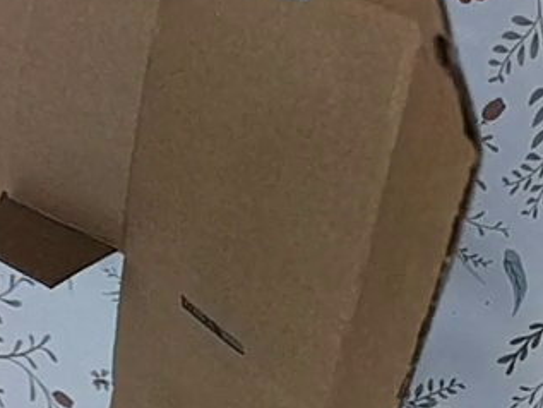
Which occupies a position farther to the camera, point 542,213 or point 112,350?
point 112,350

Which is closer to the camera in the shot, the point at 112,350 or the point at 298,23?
the point at 298,23

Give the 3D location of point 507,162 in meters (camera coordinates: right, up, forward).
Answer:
(0.084, 0.015, 0.196)

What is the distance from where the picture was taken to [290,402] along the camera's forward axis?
0.567 ft

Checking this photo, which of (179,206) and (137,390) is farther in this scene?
(137,390)

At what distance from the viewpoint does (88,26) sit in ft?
0.667

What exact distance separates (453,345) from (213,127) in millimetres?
119

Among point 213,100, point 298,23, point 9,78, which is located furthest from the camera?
point 9,78

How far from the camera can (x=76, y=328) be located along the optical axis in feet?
0.794

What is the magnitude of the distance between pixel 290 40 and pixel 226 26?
0.025 metres

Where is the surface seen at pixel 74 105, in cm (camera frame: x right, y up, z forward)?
(-7.5, 3.6, 21.2)

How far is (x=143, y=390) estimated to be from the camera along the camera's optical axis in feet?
0.736

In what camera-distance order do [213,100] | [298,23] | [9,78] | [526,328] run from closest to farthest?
[298,23], [213,100], [526,328], [9,78]

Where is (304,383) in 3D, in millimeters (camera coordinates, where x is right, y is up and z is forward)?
(9, -53, 168)

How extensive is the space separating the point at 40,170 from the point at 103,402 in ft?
0.339

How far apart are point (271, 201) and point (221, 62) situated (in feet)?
0.148

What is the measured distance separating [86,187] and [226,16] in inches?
3.52

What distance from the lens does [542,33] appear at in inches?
7.39

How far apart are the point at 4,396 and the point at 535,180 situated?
257 millimetres

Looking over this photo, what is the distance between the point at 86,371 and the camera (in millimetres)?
244

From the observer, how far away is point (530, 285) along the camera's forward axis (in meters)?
0.199

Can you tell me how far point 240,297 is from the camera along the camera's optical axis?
0.597ft

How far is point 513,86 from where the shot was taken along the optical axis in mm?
192
